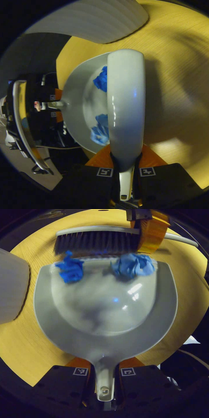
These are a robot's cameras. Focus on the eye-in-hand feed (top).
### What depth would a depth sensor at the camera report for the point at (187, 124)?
4.7 inches.

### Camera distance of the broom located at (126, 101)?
3.5 inches.

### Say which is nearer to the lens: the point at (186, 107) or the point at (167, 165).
The point at (167, 165).

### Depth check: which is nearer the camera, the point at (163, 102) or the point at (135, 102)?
The point at (135, 102).

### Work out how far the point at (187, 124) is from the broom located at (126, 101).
5.6 inches.

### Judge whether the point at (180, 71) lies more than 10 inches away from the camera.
No.

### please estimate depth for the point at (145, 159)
3.5 inches.

